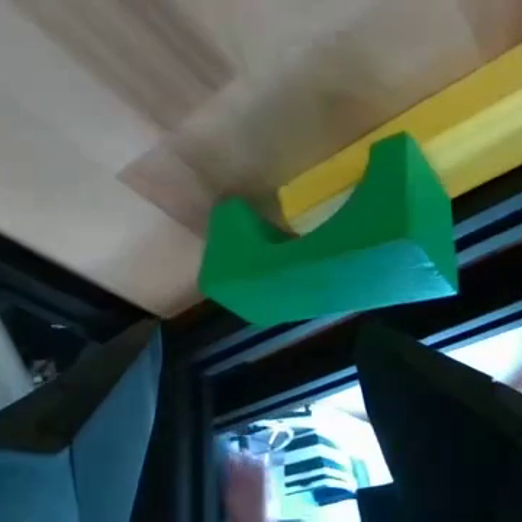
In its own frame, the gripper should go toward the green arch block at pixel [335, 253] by 1.5 centimeters right and 2.1 centimeters up.
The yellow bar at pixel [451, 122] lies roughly 7.1 centimeters from the fingertips.
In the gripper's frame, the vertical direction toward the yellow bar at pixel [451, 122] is up.
